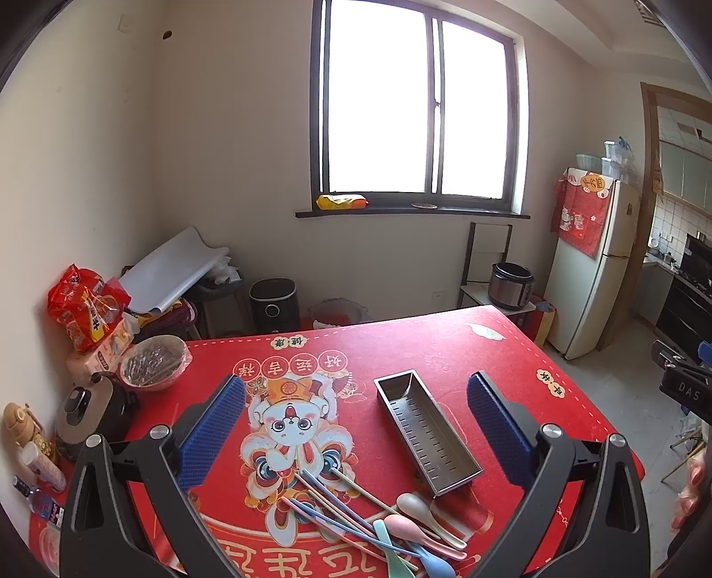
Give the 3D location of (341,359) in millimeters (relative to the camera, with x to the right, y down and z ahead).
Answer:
(-30, 160, 678)

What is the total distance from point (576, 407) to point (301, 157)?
1439 millimetres

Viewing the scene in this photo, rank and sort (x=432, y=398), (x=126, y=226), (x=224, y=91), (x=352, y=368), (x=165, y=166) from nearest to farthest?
(x=432, y=398), (x=352, y=368), (x=126, y=226), (x=224, y=91), (x=165, y=166)

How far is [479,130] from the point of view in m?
1.412

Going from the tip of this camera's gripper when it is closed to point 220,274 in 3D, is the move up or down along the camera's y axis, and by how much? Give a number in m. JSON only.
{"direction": "up", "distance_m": 0.128}

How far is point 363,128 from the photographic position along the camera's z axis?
128.9 cm

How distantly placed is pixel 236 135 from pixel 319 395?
1.205 metres

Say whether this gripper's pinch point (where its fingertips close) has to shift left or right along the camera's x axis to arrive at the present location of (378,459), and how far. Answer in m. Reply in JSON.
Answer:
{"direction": "right", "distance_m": 0.046}

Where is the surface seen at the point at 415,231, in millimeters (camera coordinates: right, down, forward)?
(348, -362, 1491)

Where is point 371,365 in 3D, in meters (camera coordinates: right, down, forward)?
(0.044, 0.172, 0.661)

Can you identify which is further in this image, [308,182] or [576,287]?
[576,287]

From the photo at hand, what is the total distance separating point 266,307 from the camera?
1.229 metres

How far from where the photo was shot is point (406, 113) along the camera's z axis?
1.288 m

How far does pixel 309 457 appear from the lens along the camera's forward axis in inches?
17.06

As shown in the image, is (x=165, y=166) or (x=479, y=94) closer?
(x=165, y=166)

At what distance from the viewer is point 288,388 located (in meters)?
0.588

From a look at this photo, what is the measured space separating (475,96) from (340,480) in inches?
78.81

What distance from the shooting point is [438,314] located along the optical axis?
0.860 meters

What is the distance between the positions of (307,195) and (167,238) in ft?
2.575

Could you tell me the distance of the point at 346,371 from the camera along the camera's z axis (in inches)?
25.21

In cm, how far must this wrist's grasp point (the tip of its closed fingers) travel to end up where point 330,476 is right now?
38.8

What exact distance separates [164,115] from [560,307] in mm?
2787

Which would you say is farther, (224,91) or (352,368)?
(224,91)

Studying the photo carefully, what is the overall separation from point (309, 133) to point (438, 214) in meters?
0.838

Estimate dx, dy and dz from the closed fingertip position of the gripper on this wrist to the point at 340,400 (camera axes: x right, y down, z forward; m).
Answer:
(-0.029, 0.190, 0.430)

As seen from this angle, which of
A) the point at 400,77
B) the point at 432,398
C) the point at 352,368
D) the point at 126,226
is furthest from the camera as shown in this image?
the point at 400,77

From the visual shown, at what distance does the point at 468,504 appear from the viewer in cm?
33.1
